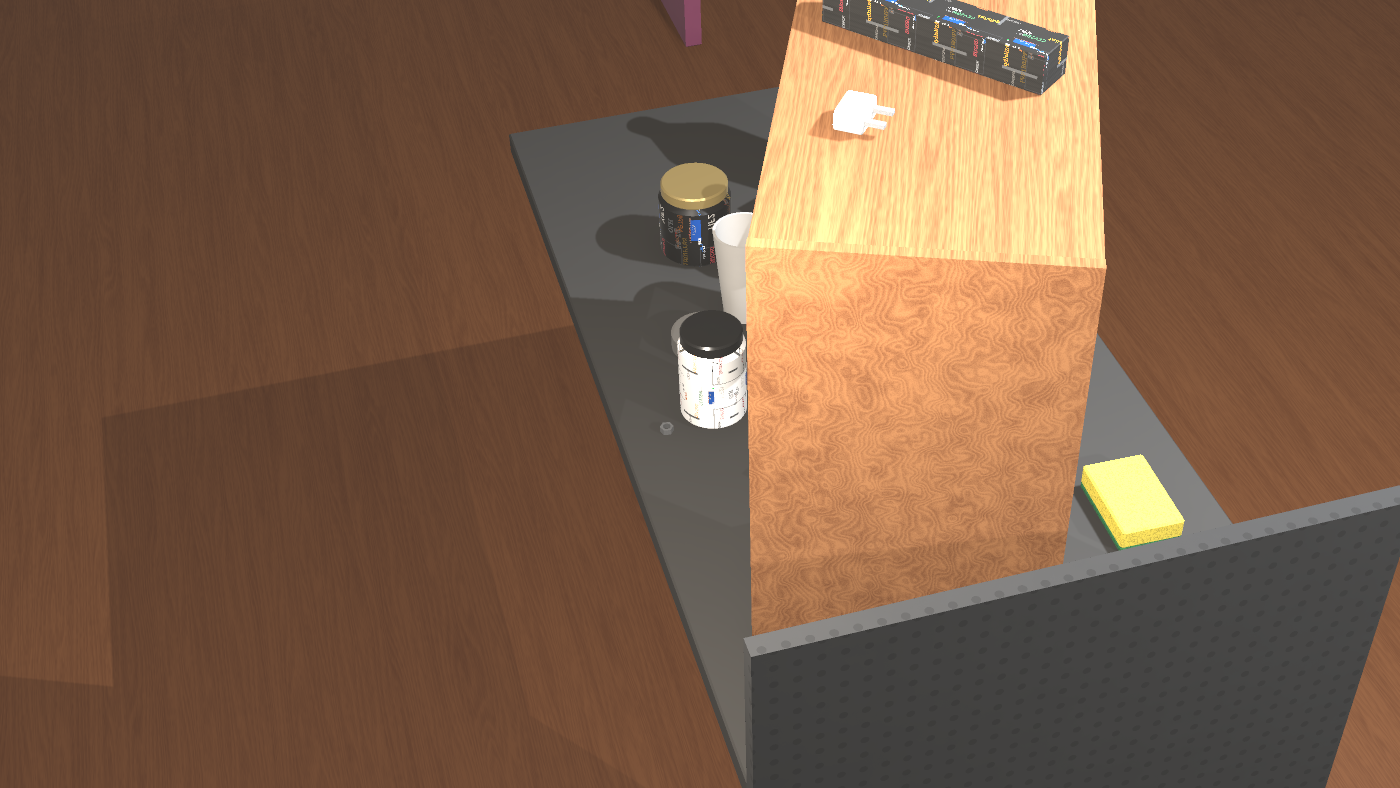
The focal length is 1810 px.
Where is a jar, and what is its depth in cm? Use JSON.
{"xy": [712, 369], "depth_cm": 187.1}
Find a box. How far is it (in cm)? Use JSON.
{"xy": [959, 37], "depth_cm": 157.9}
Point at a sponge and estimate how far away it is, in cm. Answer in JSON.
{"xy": [1131, 502], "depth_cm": 179.1}
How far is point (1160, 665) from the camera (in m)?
1.546
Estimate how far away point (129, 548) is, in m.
3.074
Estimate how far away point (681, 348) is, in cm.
188.5
